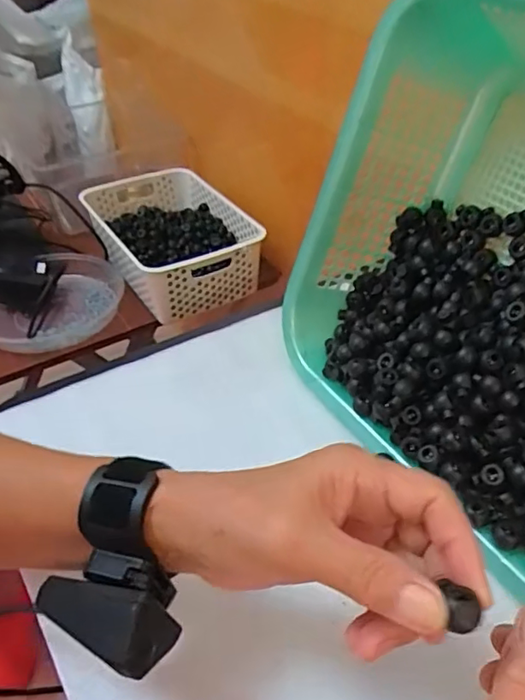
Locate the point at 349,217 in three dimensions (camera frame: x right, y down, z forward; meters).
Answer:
(0.071, -0.106, 0.465)

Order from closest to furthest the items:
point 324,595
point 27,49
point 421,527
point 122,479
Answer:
1. point 421,527
2. point 122,479
3. point 324,595
4. point 27,49

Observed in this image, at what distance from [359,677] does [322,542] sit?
0.125 meters

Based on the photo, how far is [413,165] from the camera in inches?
18.02

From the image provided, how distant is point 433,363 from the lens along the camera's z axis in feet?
1.325

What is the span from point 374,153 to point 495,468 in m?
0.251

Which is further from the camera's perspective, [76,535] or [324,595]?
[324,595]

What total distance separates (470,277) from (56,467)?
318 mm

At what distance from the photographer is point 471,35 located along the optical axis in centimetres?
38.1

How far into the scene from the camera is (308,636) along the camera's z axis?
1.028 feet

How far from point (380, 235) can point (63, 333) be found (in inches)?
23.24

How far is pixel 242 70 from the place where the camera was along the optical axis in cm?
103.8

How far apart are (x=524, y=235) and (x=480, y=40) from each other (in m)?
0.133

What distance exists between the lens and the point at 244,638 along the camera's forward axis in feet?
1.037

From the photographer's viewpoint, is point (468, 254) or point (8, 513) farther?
point (468, 254)

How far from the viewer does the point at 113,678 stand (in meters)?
0.306

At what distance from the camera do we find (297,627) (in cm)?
31.7

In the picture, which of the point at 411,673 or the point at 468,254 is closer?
the point at 411,673

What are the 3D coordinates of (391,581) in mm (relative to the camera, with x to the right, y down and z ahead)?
(49, 89, 212)

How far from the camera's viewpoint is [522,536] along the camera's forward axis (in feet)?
1.111

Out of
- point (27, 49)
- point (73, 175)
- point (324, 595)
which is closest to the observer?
point (324, 595)

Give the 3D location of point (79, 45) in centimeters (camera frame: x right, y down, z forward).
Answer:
(-53.0, -88.7, 176.1)

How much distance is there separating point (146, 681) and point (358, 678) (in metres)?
0.114
